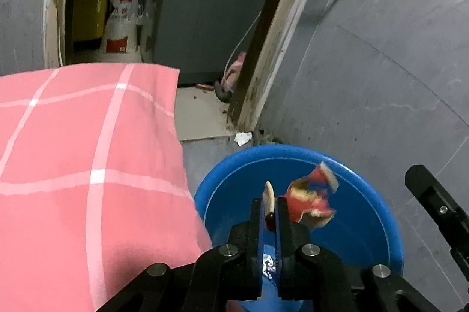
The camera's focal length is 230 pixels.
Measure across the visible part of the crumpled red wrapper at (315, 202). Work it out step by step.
Real size ≈ 3.1 cm
Edges: (299, 178), (329, 222)
Apparent size = √((329 - 299)² + (222 - 178)²) = 53 px
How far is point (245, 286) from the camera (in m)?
0.065
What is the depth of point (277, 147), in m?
0.331
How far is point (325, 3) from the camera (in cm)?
65.5
